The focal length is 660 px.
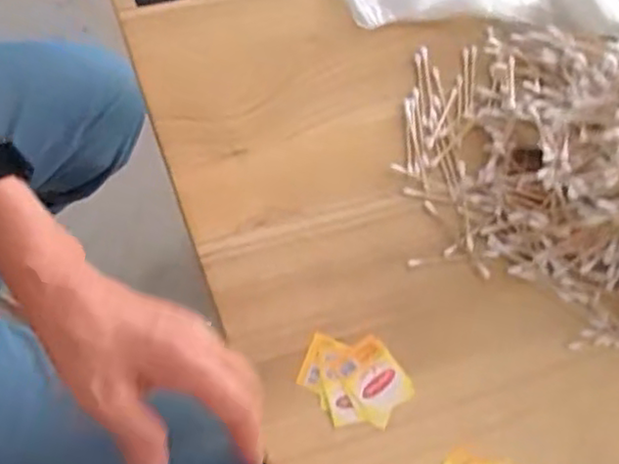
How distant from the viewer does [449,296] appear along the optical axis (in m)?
0.503

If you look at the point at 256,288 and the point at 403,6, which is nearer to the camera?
the point at 256,288

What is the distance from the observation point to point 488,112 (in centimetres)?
56.3

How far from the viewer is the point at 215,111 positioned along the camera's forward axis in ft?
1.708

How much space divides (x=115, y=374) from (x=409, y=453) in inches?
8.57

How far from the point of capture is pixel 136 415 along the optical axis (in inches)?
12.93

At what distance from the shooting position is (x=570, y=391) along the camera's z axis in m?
0.496

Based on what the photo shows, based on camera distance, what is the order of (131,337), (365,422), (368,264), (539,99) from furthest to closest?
(539,99) → (368,264) → (365,422) → (131,337)

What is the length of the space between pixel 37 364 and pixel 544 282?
1.199 feet

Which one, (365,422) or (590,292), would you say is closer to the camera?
(365,422)

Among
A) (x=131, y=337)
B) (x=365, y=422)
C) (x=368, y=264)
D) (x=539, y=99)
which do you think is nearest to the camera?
(x=131, y=337)

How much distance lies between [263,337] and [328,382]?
52 mm

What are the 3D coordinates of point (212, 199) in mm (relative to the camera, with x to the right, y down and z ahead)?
(-75, -24, 495)

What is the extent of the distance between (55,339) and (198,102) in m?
0.260

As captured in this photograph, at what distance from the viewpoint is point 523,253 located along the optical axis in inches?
20.69

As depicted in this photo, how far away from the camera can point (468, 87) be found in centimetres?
58.4

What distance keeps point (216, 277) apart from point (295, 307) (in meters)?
0.060

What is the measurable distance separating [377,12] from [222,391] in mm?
382

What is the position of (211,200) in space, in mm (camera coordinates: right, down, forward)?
(-75, -24, 494)

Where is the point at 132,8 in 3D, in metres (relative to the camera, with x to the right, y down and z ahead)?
(-0.153, -0.193, 0.549)

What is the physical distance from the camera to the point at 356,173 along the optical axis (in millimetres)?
528

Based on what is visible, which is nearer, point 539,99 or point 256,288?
point 256,288

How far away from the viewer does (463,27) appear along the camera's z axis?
60.5 cm
